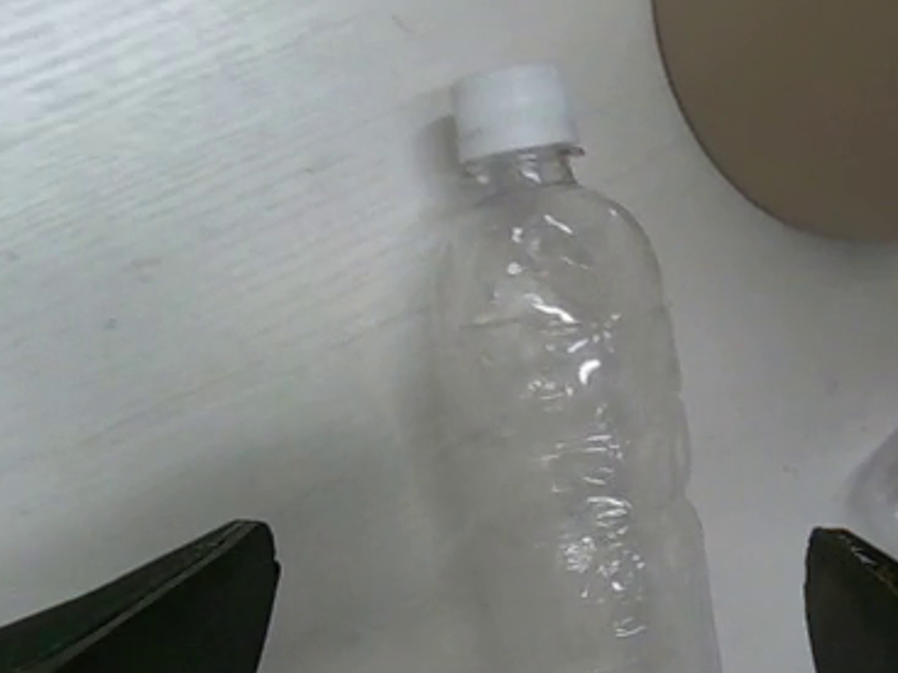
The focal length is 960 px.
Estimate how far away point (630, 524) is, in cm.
25.3
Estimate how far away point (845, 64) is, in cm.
22.0
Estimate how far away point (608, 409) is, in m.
0.239
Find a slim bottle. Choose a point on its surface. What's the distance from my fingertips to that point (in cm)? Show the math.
Where the fingertips would meet: at (534, 548), depth ≈ 14.9 cm
Slim bottle: at (556, 338), depth ≈ 23.6 cm
Ahead = object depth - fingertip depth = 23.6 - 14.9 = 8.7 cm
Right of the fingertips ≈ 0.2 cm
Down from the fingertips ≈ -4.2 cm
Distance = √(ahead² + right² + down²) = √(8.7² + 0.2² + (-4.2)²) = 9.7 cm
